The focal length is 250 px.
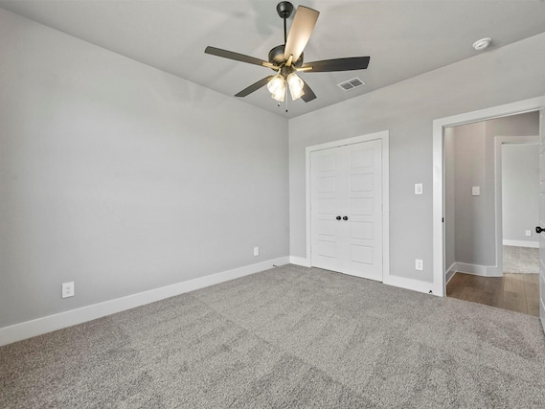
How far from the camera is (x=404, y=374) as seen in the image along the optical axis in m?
1.53

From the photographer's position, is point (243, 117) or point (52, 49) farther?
point (243, 117)

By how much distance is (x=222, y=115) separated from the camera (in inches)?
135

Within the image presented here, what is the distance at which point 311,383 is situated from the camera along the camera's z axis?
147cm

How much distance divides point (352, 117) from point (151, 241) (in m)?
3.11

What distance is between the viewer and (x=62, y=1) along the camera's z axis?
6.12 ft

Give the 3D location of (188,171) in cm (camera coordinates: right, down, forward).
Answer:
(-104, -40, 307)

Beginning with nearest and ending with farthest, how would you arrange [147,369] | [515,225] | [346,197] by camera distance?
[147,369] < [346,197] < [515,225]

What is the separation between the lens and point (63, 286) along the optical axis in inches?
86.4

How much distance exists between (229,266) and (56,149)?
2271mm

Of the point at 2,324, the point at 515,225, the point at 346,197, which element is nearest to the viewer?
the point at 2,324

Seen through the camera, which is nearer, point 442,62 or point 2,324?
point 2,324

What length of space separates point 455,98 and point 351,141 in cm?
124

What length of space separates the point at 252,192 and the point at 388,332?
2.52 m

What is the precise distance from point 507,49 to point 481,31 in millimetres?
475

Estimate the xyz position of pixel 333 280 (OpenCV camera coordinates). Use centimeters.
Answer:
(84, 104, 339)

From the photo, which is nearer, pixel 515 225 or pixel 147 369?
pixel 147 369

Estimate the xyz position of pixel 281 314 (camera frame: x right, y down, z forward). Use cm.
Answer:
(8, 106, 237)

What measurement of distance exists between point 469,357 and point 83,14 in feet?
12.6

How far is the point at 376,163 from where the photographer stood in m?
3.32

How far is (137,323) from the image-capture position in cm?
225

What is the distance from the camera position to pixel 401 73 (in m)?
2.87

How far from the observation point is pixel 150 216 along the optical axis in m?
2.74
